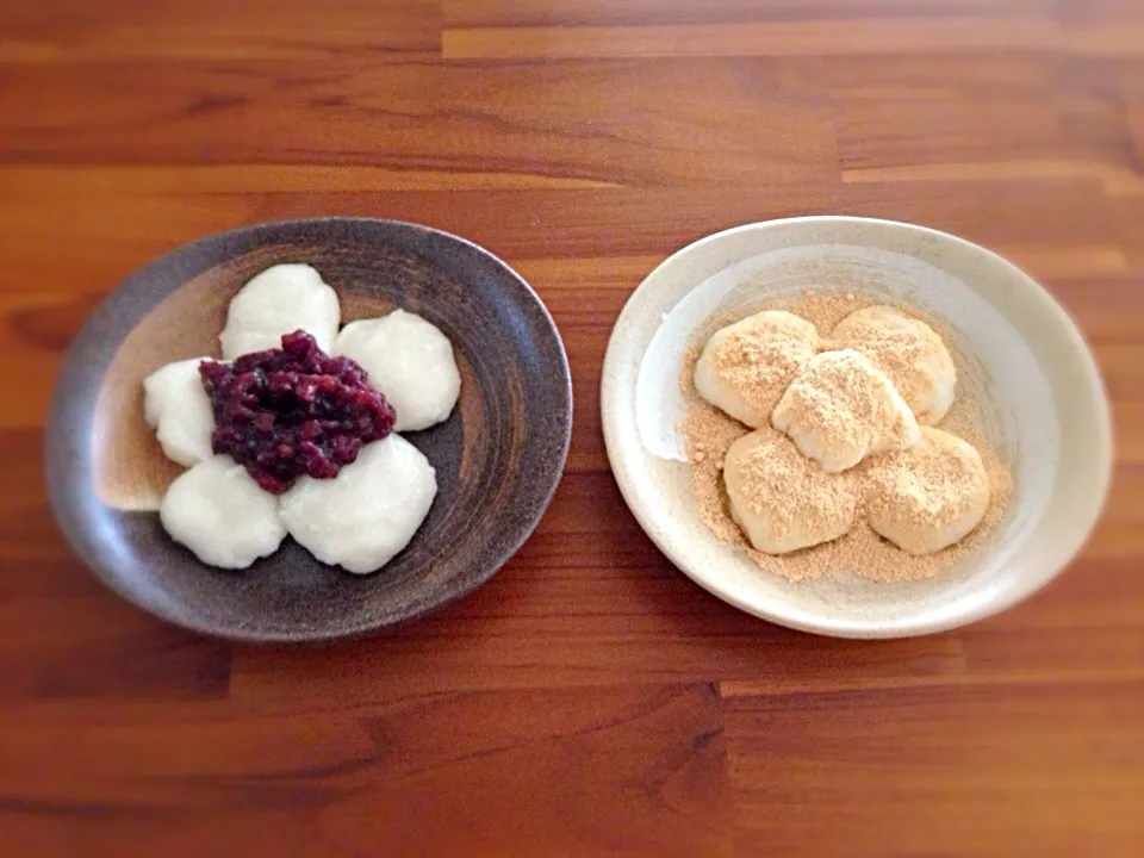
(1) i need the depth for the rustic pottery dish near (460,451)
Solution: 40.2 cm from the camera.
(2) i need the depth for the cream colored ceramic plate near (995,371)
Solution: 42.0 cm from the camera.
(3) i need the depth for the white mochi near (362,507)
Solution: 37.1 cm from the camera.
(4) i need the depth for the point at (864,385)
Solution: 39.7 cm from the camera.
